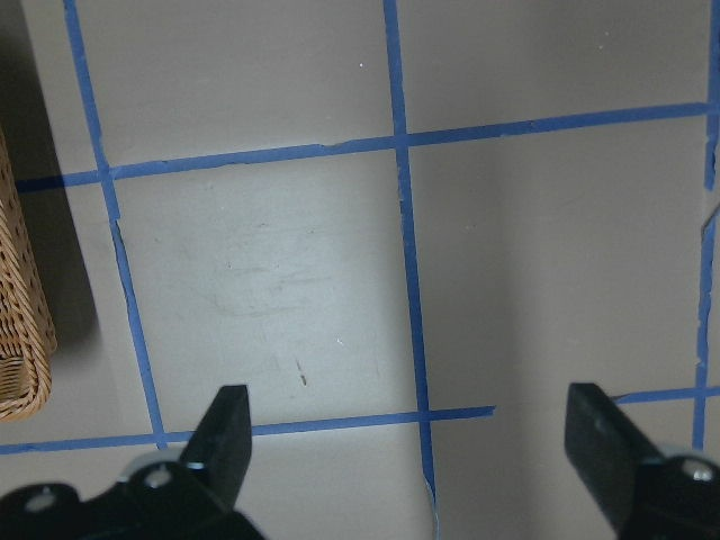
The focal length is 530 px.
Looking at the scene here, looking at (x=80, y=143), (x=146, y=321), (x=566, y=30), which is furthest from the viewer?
(x=146, y=321)

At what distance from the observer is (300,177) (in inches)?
16.49

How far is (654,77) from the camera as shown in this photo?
396mm

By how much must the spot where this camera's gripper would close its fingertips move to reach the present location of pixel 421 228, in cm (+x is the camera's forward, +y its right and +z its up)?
(26.7, 3.1, 7.0)

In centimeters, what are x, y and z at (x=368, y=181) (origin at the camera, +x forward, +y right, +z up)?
(41.9, -0.1, 6.9)

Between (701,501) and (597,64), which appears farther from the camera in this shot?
(597,64)

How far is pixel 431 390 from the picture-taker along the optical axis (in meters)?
0.458

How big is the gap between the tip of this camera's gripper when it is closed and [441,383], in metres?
0.308

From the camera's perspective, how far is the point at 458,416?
464 millimetres

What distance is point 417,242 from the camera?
0.429m

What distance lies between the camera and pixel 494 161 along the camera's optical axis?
0.413m

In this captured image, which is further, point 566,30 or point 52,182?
point 52,182

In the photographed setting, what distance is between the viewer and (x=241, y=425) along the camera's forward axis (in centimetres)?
13.4

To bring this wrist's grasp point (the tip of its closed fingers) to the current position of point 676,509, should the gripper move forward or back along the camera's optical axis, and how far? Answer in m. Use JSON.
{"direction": "back", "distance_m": 0.072}

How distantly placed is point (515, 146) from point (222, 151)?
0.230m

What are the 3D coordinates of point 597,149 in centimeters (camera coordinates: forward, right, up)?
(40.9, 17.8, 9.3)

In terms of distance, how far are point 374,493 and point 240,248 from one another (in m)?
0.254

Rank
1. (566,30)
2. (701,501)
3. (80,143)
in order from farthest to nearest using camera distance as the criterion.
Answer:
(80,143)
(566,30)
(701,501)

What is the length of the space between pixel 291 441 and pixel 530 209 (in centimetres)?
28.8

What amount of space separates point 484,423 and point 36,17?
486 mm

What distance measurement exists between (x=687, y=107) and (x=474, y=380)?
0.274 meters

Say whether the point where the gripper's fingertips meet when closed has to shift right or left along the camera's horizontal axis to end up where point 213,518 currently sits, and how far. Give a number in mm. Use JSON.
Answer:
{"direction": "left", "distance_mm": 35}

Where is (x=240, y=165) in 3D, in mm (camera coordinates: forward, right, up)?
(418, -102, 81)

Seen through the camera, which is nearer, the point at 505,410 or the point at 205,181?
the point at 205,181

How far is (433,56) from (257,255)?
20.9cm

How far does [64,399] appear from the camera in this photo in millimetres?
467

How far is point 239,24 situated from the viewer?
0.394 metres
